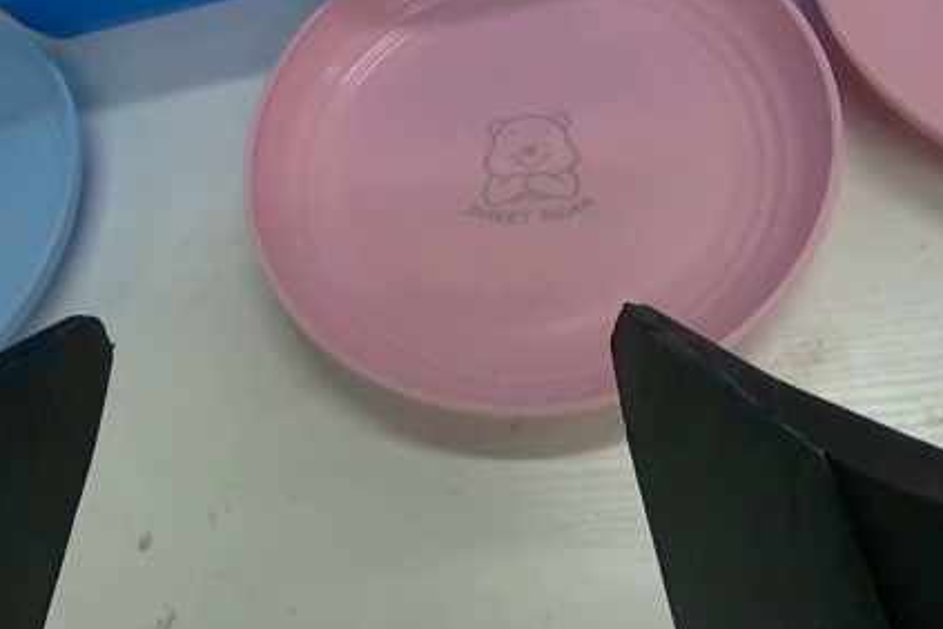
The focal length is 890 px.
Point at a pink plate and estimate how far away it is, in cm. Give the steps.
Position in the image: (556, 114)
Endpoints: (283, 300), (801, 16)
Span in pixels = √((801 - 283)² + (300 - 16)²) = 591 px
Actual span ≈ 19.8 cm
Distance from the camera = focal length × actual span / span in pixels = 890 × 19.8 / 591 = 29.8 cm
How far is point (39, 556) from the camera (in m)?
0.119
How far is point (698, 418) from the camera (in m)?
0.108
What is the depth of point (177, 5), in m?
0.395
